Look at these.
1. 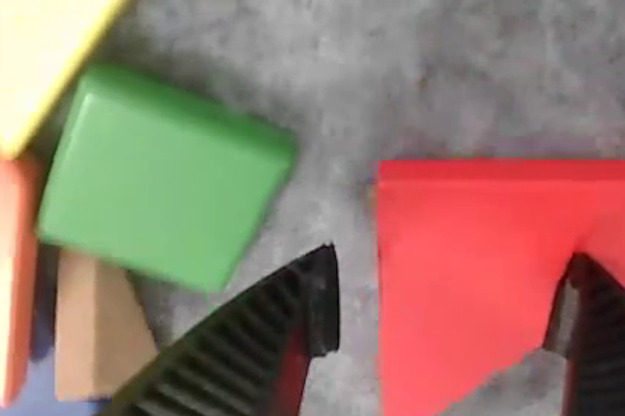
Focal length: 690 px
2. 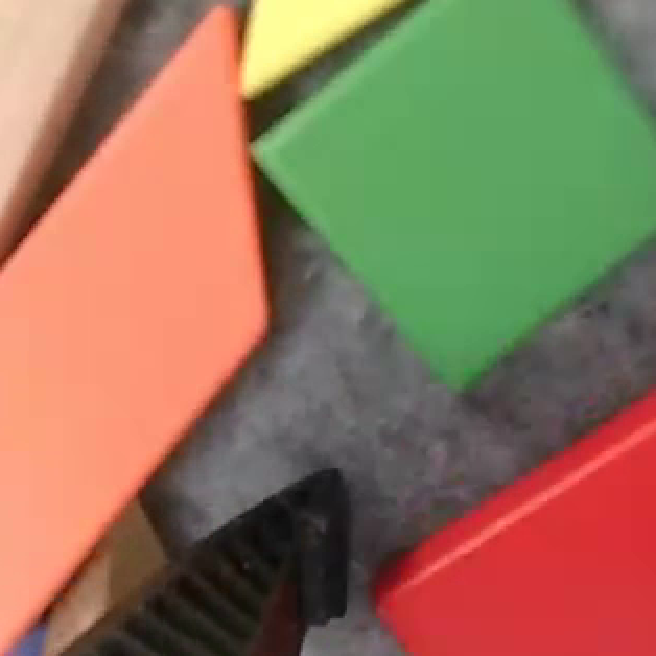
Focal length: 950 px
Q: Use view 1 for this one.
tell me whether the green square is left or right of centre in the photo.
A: left
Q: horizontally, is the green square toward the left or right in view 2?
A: right
